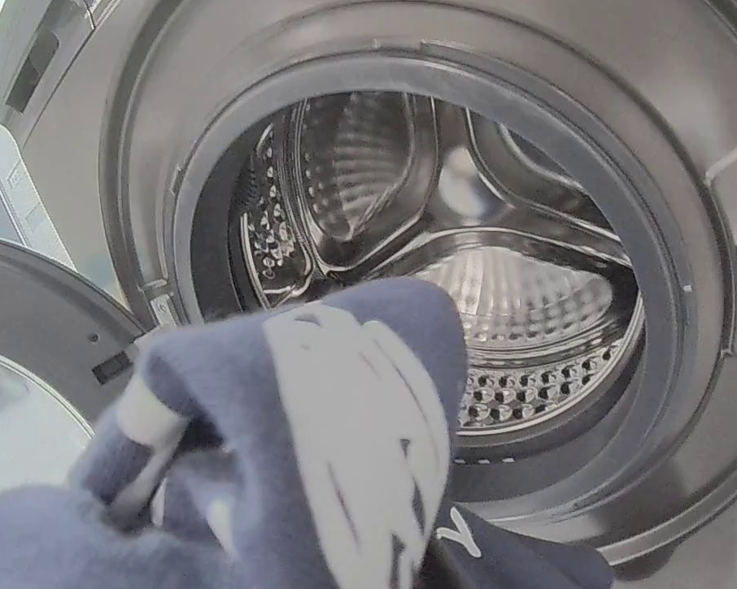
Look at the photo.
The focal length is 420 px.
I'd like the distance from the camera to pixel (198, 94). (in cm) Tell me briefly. Pixel (198, 94) sits about 21.0 cm away.
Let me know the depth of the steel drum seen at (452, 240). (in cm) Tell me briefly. Roughly 51.5 cm.
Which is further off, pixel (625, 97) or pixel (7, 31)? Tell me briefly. Pixel (7, 31) lies farther out.
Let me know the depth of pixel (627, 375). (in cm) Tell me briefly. Estimated at 24.9 cm.
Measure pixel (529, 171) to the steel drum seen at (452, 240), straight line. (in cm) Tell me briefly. It's about 12.9 cm.
